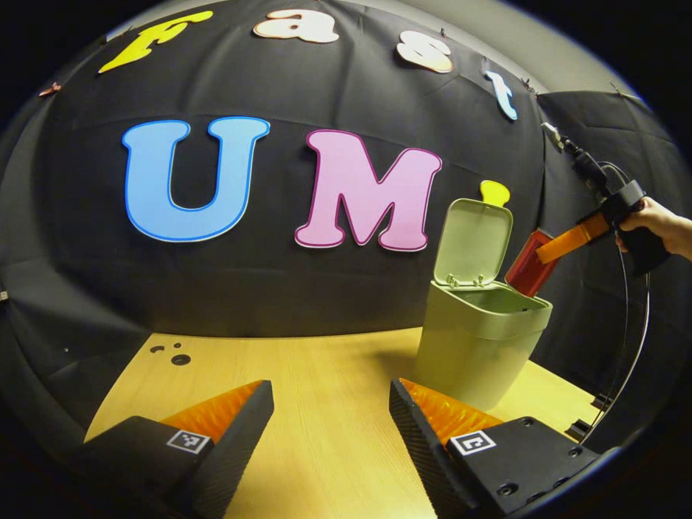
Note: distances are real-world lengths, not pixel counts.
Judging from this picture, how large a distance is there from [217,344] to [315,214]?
0.445 m

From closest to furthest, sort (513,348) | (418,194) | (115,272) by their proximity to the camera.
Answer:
(513,348)
(115,272)
(418,194)

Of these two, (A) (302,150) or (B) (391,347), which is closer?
(A) (302,150)

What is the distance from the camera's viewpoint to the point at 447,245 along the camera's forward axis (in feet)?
1.500

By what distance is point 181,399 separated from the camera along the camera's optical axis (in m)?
0.322

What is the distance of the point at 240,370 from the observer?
464 millimetres

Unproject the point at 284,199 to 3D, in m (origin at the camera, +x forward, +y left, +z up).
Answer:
(0.486, 0.123, 0.142)

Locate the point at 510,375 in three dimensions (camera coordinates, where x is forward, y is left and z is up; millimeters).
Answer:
(351, -322, -242)

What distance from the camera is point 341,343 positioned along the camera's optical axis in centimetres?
65.5

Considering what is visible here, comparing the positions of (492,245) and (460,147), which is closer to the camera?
(492,245)

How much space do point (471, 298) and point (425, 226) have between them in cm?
24.8

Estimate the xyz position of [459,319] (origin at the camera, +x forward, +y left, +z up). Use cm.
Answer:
(36.9, -18.8, -10.8)

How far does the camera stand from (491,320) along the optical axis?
30.9 cm

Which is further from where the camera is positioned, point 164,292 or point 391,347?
point 391,347

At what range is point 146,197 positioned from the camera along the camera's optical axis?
36.3 centimetres

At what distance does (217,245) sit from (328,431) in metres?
0.457

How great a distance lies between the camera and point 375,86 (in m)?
0.469

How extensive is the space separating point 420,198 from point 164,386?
76.5 centimetres

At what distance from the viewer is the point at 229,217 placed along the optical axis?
1.472 ft

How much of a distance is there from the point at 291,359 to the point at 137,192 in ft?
1.810

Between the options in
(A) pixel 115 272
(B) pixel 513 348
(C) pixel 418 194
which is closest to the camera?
(B) pixel 513 348

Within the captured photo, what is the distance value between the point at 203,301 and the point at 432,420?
1.827 feet

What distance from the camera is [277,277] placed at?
0.542m
